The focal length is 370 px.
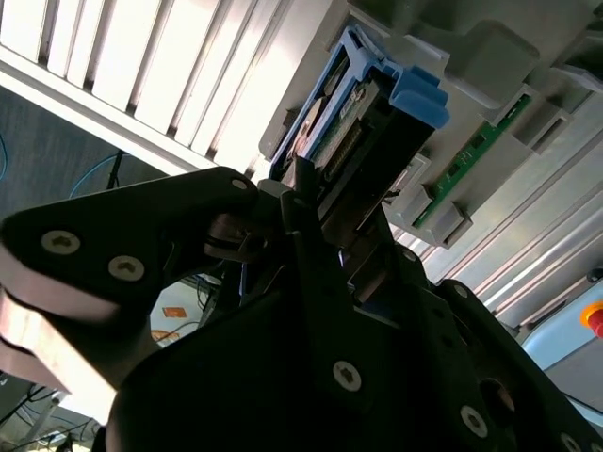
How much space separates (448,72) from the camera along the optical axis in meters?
0.17

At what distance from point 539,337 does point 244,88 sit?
38.4 cm

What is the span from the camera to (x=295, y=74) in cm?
30.2

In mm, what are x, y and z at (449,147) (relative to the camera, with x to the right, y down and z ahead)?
(129, -66, 320)

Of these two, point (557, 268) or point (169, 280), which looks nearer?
point (169, 280)

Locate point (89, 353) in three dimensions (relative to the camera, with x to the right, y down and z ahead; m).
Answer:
(-0.037, 0.023, 0.064)

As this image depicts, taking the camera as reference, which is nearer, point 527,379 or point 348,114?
point 527,379

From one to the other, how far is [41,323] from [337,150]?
0.340ft

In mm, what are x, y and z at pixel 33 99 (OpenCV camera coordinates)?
(-243, -114, 336)

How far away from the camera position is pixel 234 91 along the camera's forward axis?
0.32 meters

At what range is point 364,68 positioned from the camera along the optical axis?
14.3 cm

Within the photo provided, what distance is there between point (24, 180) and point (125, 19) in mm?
1375

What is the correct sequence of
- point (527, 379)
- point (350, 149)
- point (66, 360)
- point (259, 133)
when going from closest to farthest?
point (66, 360) < point (527, 379) < point (350, 149) < point (259, 133)

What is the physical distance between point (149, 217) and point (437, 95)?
0.09m

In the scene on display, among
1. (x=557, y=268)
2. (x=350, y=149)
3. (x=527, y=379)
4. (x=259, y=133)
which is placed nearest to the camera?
(x=527, y=379)

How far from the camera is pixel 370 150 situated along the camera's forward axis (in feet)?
0.41

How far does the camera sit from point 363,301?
125 millimetres

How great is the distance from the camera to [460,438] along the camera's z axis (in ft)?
0.20

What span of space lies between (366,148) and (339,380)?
0.275 ft

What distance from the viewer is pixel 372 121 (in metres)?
0.13

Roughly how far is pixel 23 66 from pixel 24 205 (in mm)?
1374

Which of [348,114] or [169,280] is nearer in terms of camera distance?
[169,280]

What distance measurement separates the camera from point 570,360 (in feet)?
1.31
